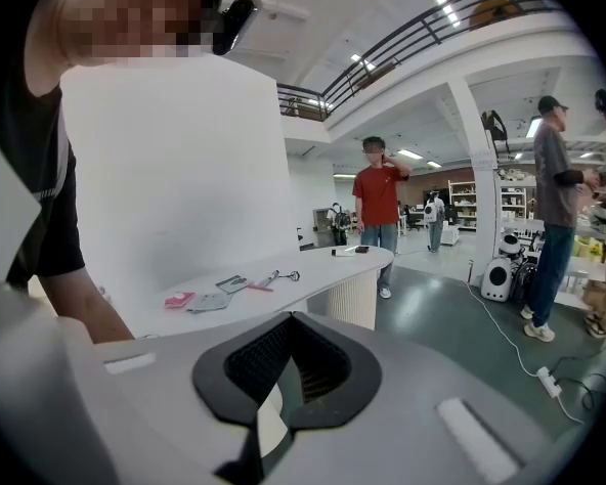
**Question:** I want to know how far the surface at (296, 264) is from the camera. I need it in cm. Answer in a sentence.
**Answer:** It's about 75.2 centimeters away.

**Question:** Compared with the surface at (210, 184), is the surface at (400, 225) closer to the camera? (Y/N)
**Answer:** N.

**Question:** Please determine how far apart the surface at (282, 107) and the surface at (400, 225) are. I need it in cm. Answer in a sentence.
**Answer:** That's roughly 544.8 centimeters.

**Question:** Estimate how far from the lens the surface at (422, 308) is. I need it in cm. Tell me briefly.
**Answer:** 126.1 centimeters or so.

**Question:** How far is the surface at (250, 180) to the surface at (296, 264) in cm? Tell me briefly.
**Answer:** About 55.4 centimeters.

